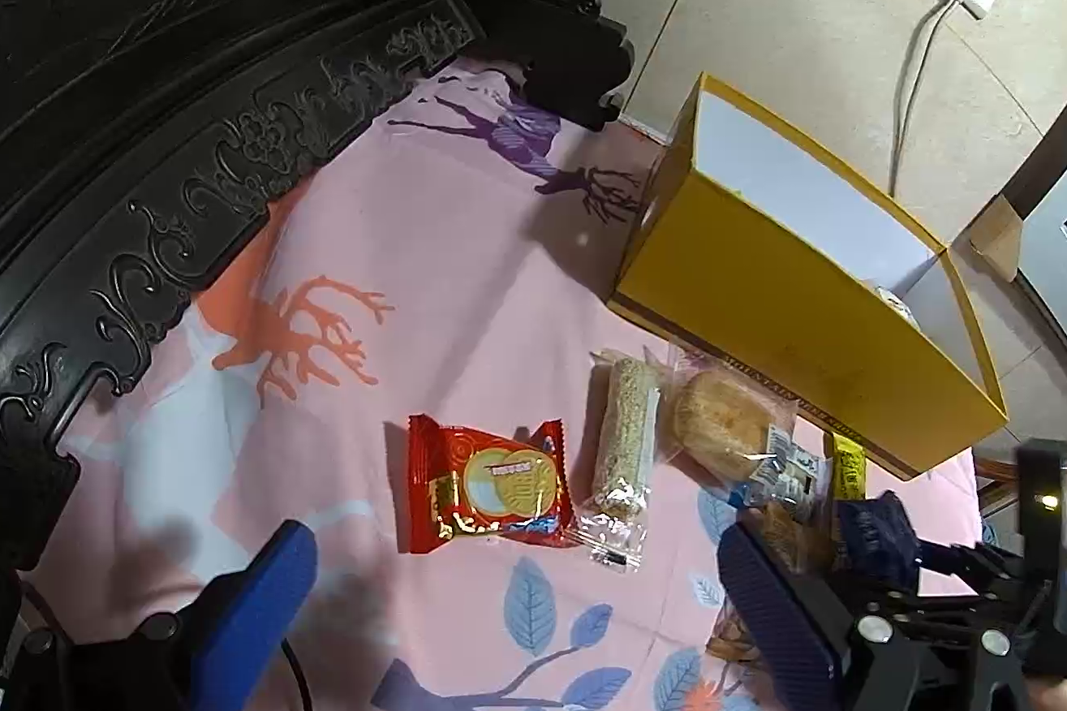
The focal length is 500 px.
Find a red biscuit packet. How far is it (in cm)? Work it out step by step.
Pixel: (472, 482)
Edge pixels: (408, 483), (564, 481)
Apparent size = √((564 - 408)² + (483 - 481)²) = 156 px
True size ≈ 7.6 cm
Depth = focal length · true size / apparent size = 500 · 7.6 / 156 = 24.4 cm
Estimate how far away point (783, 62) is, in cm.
40.4
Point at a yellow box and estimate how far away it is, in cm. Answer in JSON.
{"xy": [760, 247], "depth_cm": 25.0}
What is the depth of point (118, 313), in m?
0.158
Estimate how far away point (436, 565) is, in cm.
22.1
